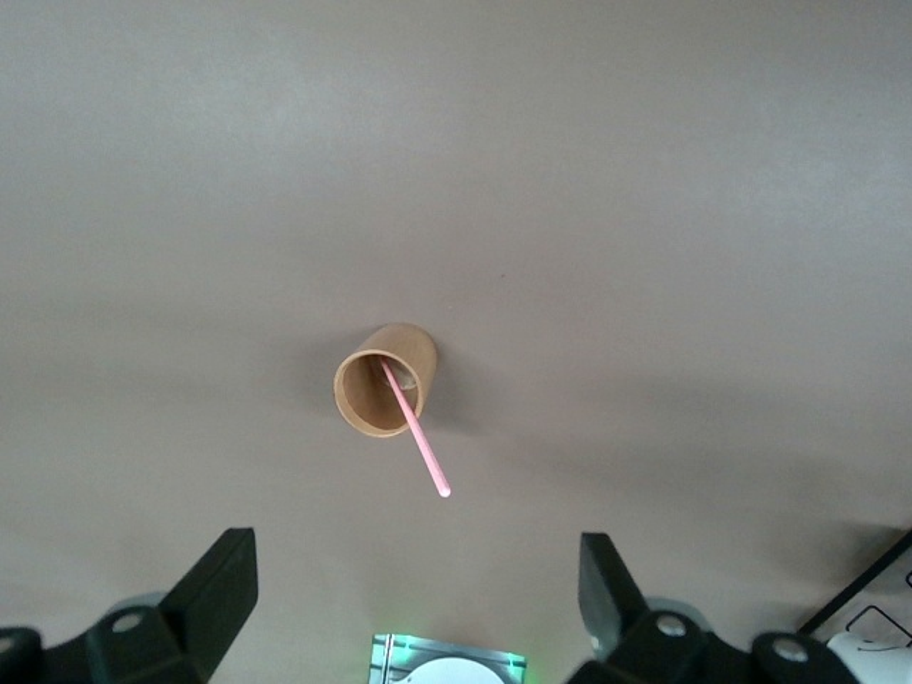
Input: How far is the pink chopstick at (425, 449) from the end of the gripper fingers? No need to be exact. Answer in a sentence.
Output: The distance from the fingertips to the pink chopstick at (425, 449) is 288 millimeters.
